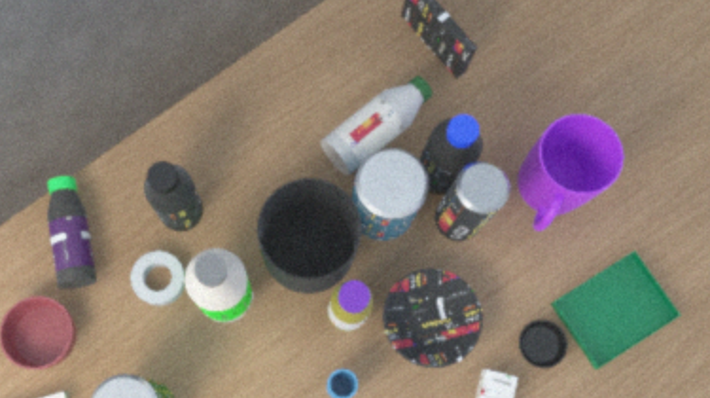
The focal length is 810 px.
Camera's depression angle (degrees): 74
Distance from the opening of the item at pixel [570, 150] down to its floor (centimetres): 9.6
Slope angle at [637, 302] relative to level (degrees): 0
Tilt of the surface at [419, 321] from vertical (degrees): 88
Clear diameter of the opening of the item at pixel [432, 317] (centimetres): 10.0
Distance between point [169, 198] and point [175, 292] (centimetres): 12.2
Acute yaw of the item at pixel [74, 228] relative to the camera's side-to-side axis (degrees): 77
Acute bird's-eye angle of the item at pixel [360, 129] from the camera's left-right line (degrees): 41
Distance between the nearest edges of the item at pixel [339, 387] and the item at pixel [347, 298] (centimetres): 4.4
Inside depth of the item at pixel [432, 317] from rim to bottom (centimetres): 3.1
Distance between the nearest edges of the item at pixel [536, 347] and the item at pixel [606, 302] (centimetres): 0.9
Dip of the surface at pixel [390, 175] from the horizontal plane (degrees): 0
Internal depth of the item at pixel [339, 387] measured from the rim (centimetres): 5.0
